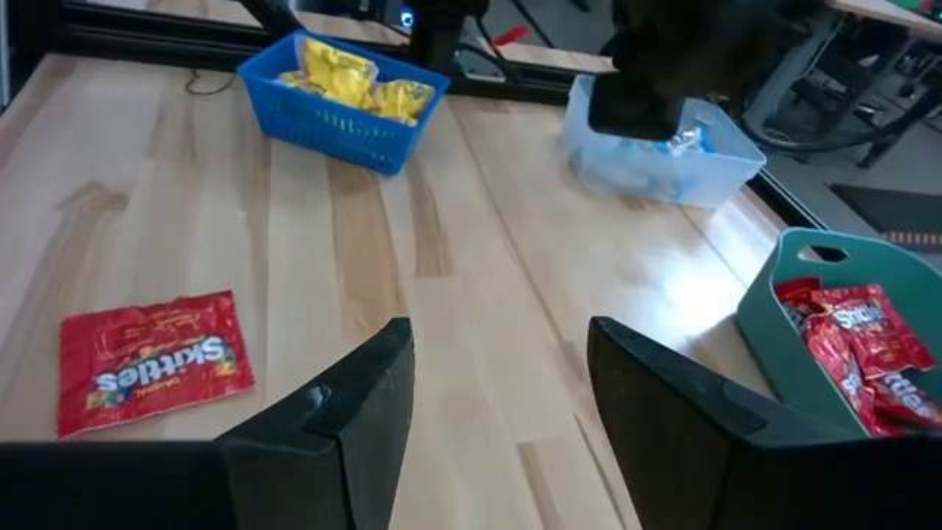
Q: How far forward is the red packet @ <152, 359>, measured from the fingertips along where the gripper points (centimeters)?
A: The red packet @ <152, 359>: 11.6 cm.
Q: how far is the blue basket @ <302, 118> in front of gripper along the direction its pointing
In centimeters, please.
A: Approx. 30.9 cm.
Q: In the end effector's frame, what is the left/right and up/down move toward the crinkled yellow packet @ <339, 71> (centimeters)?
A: The in-plane displacement from the gripper axis to the crinkled yellow packet @ <339, 71> amounts to 11.8 cm left and 6.4 cm up.
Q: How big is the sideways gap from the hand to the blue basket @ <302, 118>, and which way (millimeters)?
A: 147 mm left, approximately.
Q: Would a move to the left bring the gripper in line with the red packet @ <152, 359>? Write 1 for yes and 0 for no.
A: 1
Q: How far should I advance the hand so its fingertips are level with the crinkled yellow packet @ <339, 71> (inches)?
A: It's 12.8 in.
